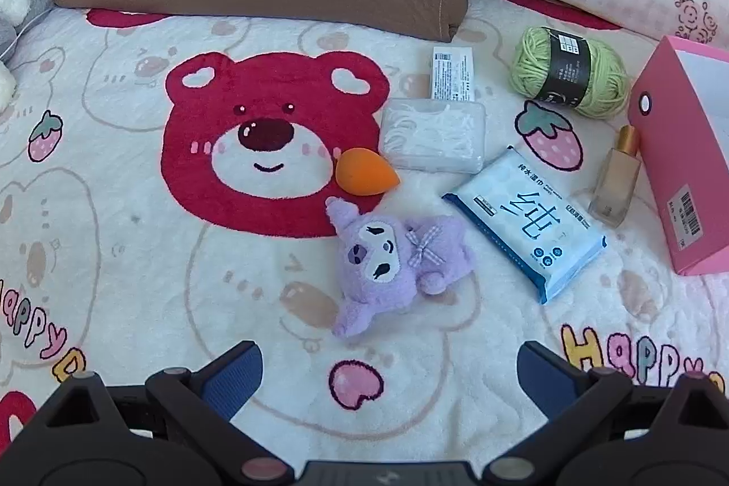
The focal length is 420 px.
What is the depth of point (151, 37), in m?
0.425
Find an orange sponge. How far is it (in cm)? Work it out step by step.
Position in the image: (364, 172)
Edges: (334, 172), (396, 172)
Size in the image = 396 - 334 = 62 px
True size ≈ 5.1 cm
Depth = focal length · true size / size in the image = 420 · 5.1 / 62 = 34.5 cm
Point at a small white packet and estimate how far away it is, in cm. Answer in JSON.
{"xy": [453, 72], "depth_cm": 38.1}
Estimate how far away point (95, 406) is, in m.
0.069
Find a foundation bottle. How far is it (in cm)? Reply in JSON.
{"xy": [615, 176], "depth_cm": 33.6}
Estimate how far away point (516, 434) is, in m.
0.275
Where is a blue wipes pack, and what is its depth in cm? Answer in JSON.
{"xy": [525, 221], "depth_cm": 32.7}
